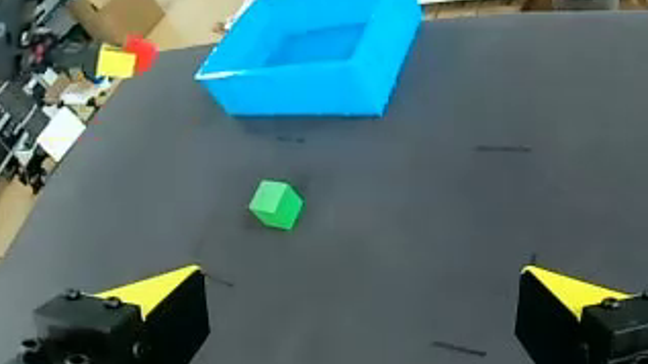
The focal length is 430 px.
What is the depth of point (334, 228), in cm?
34.8
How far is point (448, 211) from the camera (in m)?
0.32
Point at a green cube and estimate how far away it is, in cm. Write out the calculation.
Pixel: (274, 201)
Opposite edges: (251, 196), (302, 213)
Size in the image = √((302 - 251)² + (213 - 196)²) = 54 px
Real size ≈ 4.6 cm
Depth = focal length × real size / size in the image = 430 × 4.6 / 54 = 36.6 cm
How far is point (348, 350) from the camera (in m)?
0.27
